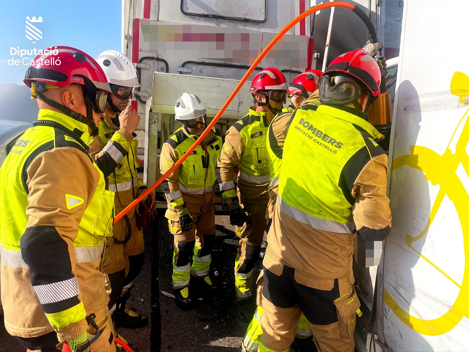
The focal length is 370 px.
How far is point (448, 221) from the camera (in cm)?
127.7
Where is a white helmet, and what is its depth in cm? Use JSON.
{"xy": [118, 69], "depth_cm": 220.0}
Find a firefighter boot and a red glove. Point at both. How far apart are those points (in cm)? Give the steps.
Firefighter boot: pixel (128, 313), depth: about 226.3 cm
Red glove: pixel (145, 211), depth: about 225.8 cm
Gap in the image plane: about 63.5 cm
Depth gap = 226.3 - 225.8 = 0.5 cm
Distance = sqrt(gap in the image plane^2 + depth gap^2) = sqrt(63.5^2 + 0.5^2) = 63.5 cm
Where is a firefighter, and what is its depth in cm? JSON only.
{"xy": [122, 189], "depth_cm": 218.7}
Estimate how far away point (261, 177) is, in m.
2.512
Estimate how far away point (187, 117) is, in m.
2.464
